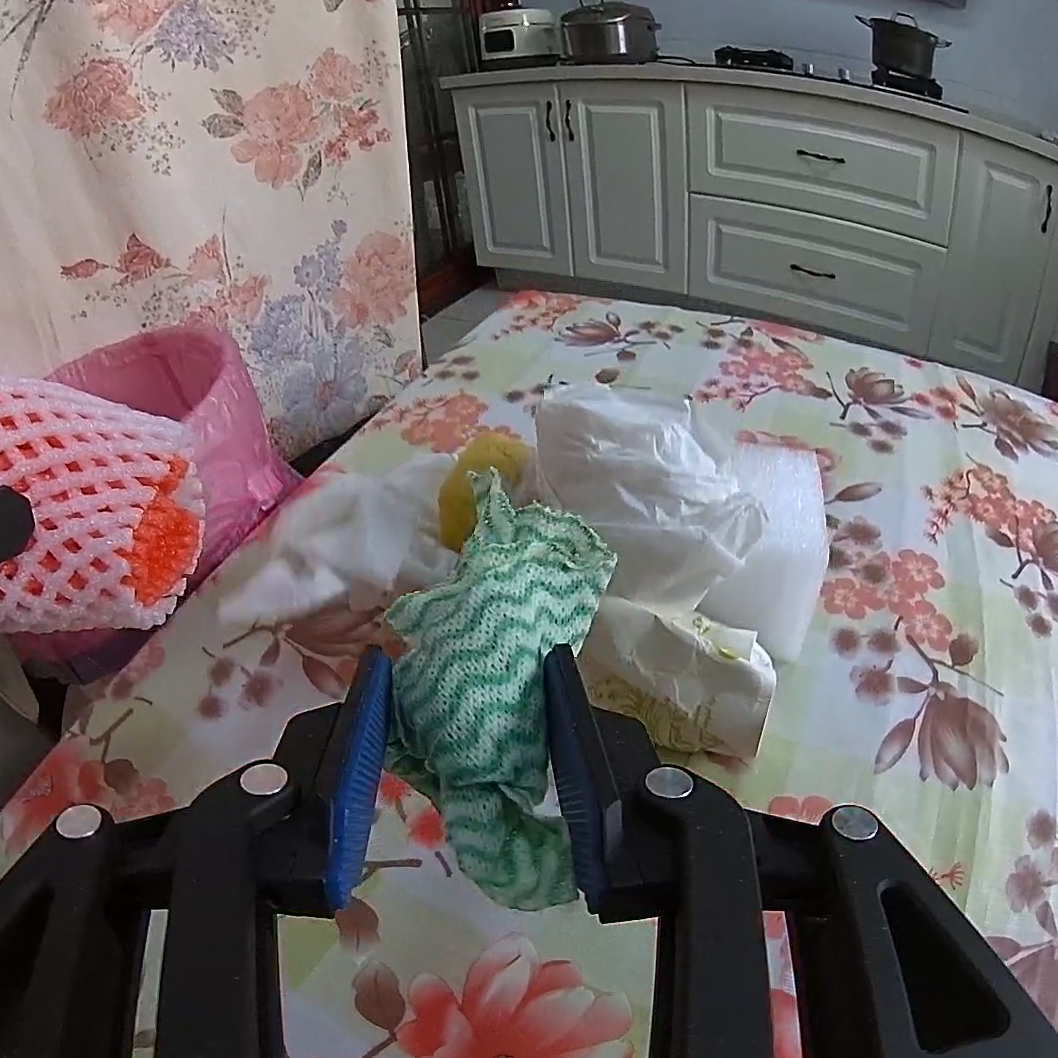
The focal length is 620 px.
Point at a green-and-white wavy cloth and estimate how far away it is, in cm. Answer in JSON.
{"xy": [532, 573], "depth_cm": 13.2}
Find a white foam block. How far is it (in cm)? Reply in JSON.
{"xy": [771, 596], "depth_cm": 20.2}
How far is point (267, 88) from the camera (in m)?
0.481
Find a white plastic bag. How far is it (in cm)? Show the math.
Position in the image: (638, 465)
Edge pixels: (571, 385), (717, 582)
Apparent span = √((717 - 571)² + (582 - 385)²) = 245 px
Actual span ≈ 7.6 cm
Distance from the camera = focal length · actual span / apparent span = 620 · 7.6 / 245 = 19.2 cm
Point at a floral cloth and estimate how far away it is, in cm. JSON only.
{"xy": [921, 695], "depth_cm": 19.8}
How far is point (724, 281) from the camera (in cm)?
157.0
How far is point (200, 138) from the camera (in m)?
0.450
